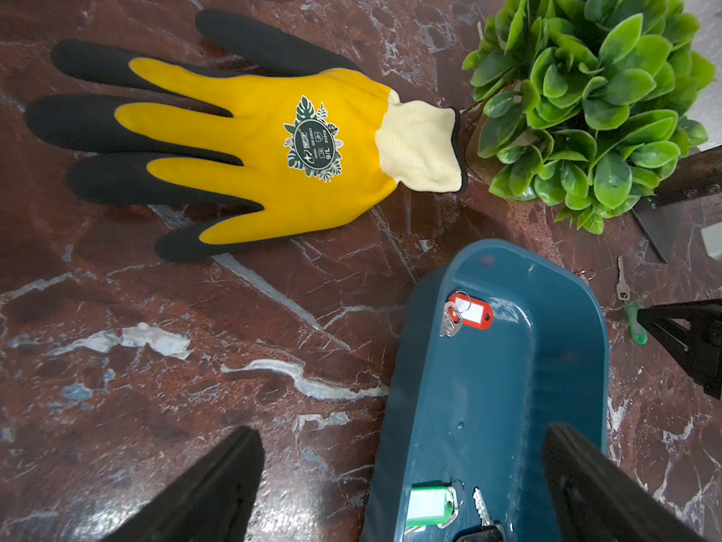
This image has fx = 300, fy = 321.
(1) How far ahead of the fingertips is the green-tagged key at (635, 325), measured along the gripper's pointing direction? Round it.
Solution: About 24 cm
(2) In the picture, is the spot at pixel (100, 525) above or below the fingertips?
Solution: Below
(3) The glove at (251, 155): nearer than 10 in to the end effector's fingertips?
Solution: Yep
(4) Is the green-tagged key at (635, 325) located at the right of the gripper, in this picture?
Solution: Yep
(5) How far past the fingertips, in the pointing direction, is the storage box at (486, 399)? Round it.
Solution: About 12 cm
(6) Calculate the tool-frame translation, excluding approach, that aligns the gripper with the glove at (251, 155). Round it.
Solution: 9 cm to the left, then 6 cm up
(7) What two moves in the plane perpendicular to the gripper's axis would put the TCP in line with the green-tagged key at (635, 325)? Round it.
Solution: 29 cm to the right, then 14 cm down
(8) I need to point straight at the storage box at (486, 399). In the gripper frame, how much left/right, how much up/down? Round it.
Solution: 7 cm to the right, then 12 cm down
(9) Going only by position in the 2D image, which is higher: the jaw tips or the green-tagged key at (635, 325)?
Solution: The green-tagged key at (635, 325)
